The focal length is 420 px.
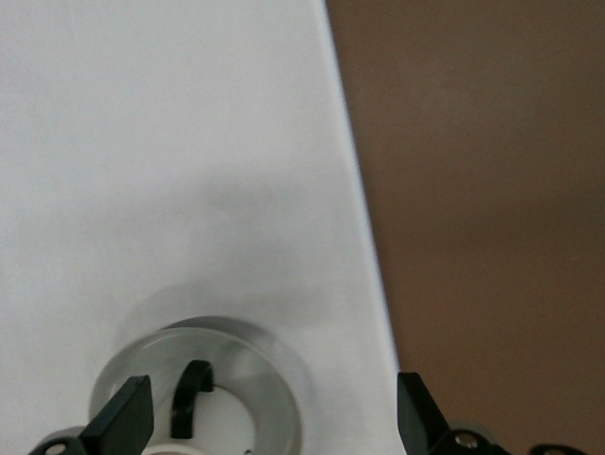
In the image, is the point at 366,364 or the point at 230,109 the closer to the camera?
the point at 230,109

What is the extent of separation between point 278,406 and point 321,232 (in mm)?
154

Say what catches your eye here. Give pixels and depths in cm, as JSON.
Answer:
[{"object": "gray plate", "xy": [273, 395], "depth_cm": 35.2}]

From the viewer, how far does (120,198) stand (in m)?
0.337

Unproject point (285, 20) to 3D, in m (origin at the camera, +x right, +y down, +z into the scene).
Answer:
(-0.013, -0.152, 0.307)

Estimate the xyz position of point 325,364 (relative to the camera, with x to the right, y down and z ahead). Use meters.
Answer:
(0.019, 0.116, 0.351)

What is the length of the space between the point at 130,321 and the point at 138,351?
0.086ft

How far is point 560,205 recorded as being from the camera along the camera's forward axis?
31.7 centimetres

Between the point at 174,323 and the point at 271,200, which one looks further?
the point at 174,323

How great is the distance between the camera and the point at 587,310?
33.0 centimetres

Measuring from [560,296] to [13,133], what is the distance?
45.9cm

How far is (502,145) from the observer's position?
31.3cm

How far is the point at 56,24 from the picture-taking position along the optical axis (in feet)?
1.042

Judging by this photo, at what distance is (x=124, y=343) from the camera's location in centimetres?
35.9

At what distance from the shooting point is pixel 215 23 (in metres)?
0.310

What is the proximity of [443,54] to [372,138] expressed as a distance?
0.079 metres

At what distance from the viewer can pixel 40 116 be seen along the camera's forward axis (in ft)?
1.084

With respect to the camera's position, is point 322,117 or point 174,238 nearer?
point 322,117
